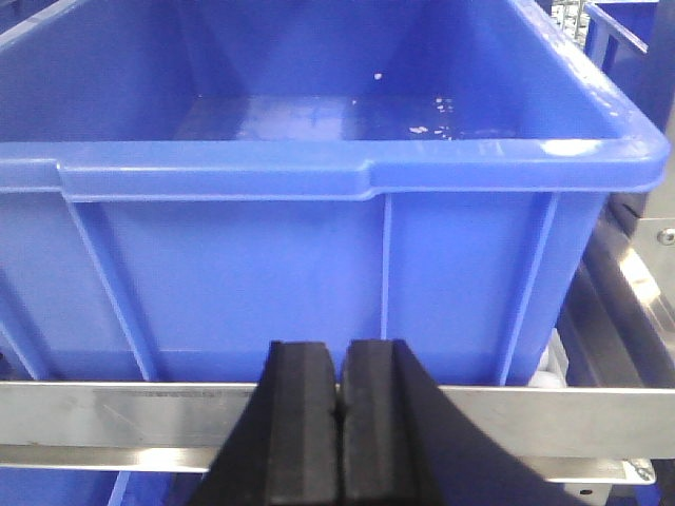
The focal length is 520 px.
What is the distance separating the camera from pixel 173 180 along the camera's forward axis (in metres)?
0.199

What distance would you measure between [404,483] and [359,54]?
1.985 feet

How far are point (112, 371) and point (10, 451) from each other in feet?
0.401

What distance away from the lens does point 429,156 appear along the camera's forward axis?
0.659 feet

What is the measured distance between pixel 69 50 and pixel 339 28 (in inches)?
12.53

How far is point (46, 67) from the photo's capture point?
1.163 feet

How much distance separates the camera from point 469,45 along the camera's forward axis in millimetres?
503

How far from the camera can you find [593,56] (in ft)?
3.342

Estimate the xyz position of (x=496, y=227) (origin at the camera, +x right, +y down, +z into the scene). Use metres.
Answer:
(0.069, -0.004, 0.230)

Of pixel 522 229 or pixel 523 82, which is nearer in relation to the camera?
pixel 522 229

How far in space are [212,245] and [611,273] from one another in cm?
28.0

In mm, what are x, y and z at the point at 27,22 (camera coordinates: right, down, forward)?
(-209, -144, 354)

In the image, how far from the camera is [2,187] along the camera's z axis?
0.209 metres

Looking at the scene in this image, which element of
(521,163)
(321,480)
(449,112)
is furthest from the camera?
(449,112)

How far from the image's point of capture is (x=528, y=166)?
19.5 centimetres

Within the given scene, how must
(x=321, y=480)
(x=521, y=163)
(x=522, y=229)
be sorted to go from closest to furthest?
(x=321, y=480) → (x=521, y=163) → (x=522, y=229)

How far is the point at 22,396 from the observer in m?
0.302

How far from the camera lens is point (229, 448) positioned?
0.082 meters

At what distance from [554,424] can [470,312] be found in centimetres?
9.1

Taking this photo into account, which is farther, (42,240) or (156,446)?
(156,446)

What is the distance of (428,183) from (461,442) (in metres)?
0.135

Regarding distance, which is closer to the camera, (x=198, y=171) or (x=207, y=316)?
(x=198, y=171)

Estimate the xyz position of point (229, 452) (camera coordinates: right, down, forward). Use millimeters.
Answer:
(-17, 33, 81)
